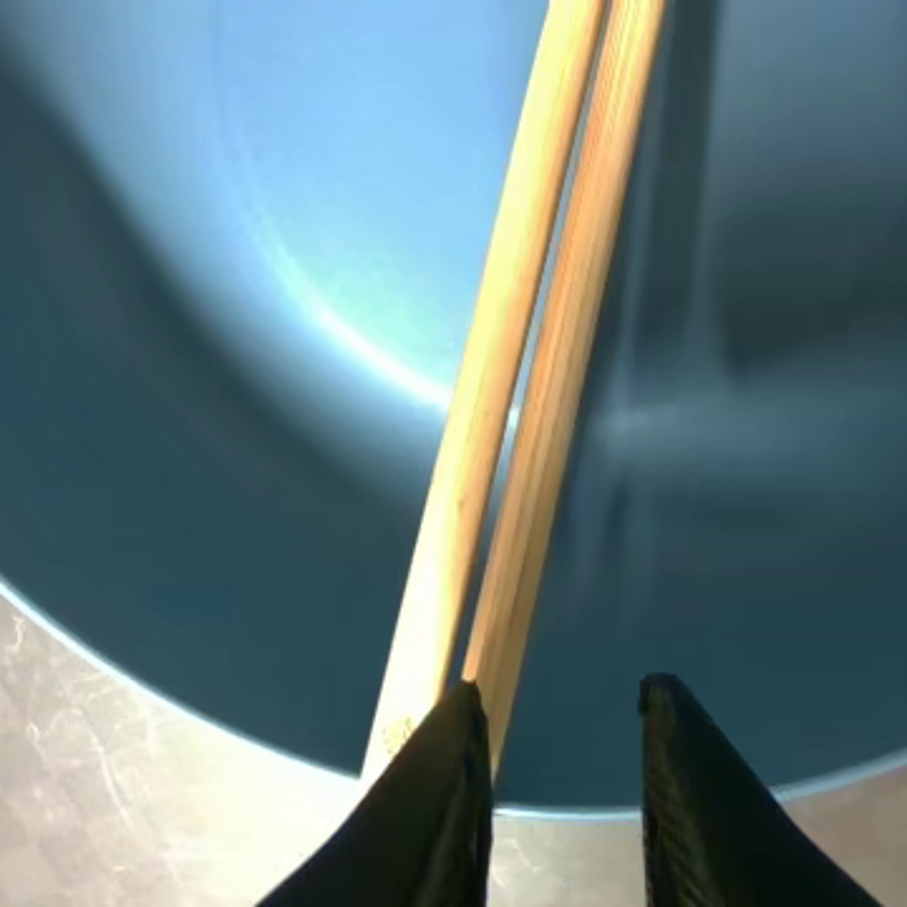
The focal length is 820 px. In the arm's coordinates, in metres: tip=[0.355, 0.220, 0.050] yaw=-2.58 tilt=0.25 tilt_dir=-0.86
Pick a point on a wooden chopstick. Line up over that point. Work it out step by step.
Wooden chopstick: pixel (558, 86)
Spot straight below the gripper: (553, 653)
Error right in the picture ≈ 0.001 m
Error up in the picture ≈ 0.076 m
Picture right, in the arm's axes = (cos(yaw), sin(yaw)) = (cos(-2.58), sin(-2.58)) = (-0.846, -0.533)
Picture up, in the arm's axes = (-sin(yaw), cos(yaw)) = (0.533, -0.846)
Move = error right × picture right + error up × picture up = 0.001 × (-0.846, -0.533) + 0.076 × (0.533, -0.846) = (0.040, -0.065) m
Target = tip + move = (0.355, 0.220) + (0.040, -0.065) = (0.395, 0.155) m
Length of the move = √(0.040² + (-0.065)²) = 0.076 m
Already lined up (within 0.02 m)? 0.076 ≥ 0.02, so no
